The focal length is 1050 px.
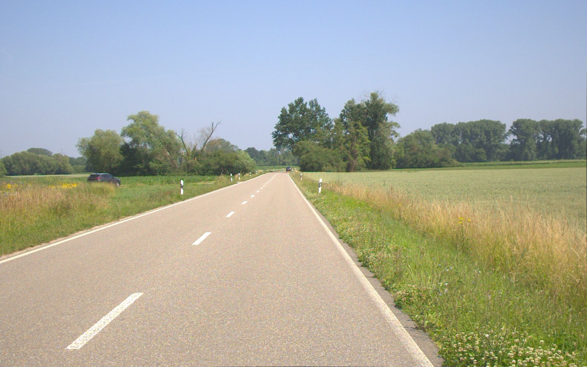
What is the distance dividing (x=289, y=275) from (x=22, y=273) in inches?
151

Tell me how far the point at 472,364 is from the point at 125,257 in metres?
10.8

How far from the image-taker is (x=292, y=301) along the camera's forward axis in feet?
39.2

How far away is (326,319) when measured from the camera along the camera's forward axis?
1064 centimetres

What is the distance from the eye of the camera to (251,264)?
16477mm

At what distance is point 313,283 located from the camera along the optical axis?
545 inches

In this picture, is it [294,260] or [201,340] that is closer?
[201,340]

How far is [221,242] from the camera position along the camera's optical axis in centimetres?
2112

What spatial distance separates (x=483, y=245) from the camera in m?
18.6

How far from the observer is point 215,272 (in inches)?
597

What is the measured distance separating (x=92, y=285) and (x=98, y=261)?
129 inches

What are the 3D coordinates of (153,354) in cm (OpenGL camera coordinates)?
(-113, -142, -854)

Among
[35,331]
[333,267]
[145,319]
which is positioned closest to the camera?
[35,331]

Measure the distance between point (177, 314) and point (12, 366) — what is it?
303 centimetres

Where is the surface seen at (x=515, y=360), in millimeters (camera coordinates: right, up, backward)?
(1491, -1198, -6989)

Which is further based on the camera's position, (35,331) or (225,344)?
(35,331)

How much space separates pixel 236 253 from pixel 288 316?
7904 millimetres

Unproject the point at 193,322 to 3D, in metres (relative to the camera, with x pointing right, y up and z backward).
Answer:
(-0.96, -1.40, -10.31)

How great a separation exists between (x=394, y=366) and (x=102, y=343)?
263cm

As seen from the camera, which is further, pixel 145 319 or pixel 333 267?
pixel 333 267

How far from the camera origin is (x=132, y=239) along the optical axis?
72.3 feet

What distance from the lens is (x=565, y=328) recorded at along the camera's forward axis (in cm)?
937

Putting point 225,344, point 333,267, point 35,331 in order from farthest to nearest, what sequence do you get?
point 333,267 > point 35,331 > point 225,344
